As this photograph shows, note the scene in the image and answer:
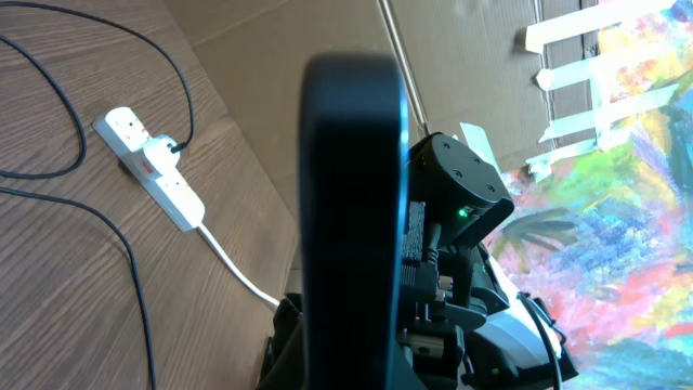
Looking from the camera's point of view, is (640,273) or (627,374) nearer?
(640,273)

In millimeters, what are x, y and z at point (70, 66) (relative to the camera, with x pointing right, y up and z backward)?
(-375, 174, -471)

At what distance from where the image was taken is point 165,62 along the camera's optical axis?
0.681 metres

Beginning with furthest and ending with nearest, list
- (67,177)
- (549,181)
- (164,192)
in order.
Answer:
(549,181)
(164,192)
(67,177)

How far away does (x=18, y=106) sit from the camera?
1.274 feet

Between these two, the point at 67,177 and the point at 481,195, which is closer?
the point at 481,195

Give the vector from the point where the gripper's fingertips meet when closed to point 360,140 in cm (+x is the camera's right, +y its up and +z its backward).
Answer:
(0.3, 4.1, 5.0)

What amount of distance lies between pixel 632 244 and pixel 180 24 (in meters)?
1.379

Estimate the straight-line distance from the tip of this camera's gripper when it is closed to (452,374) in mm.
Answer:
131

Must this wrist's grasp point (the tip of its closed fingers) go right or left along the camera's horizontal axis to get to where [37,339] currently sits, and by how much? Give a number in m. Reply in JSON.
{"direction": "left", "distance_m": 0.294}

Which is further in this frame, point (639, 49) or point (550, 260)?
point (550, 260)

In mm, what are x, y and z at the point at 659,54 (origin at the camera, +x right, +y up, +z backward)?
(708, 319, -791)

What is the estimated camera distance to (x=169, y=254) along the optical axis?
0.527 metres

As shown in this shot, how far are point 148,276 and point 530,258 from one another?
1052mm

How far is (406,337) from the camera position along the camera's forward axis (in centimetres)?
18.6

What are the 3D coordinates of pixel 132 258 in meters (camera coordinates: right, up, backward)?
(-0.284, -0.083, -0.461)

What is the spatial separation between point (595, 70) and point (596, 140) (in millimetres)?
185

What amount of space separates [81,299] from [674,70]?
1.202m

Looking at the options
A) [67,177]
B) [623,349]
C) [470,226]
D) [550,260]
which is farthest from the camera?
[623,349]

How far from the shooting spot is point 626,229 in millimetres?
1035

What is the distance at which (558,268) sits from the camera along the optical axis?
3.656 feet

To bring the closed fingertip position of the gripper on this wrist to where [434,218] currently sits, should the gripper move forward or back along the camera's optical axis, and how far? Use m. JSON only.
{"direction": "forward", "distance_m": 0.117}

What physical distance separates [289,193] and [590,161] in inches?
32.39

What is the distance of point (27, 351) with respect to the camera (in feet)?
1.054

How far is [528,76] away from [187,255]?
32.42 inches

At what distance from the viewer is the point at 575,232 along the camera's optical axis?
1.049 meters

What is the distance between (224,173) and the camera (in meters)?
0.752
